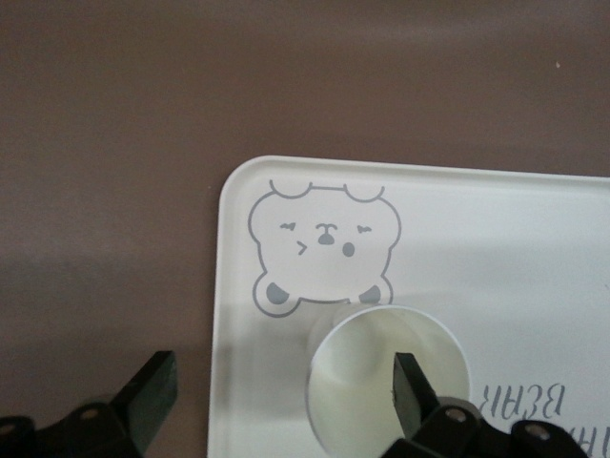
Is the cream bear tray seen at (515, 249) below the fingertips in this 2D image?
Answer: no
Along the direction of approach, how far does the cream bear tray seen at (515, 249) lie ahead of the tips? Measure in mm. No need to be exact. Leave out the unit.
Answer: 102
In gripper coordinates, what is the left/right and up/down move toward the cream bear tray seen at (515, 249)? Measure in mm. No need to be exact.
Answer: 158 right, then 42 up
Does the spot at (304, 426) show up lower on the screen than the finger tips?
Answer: yes
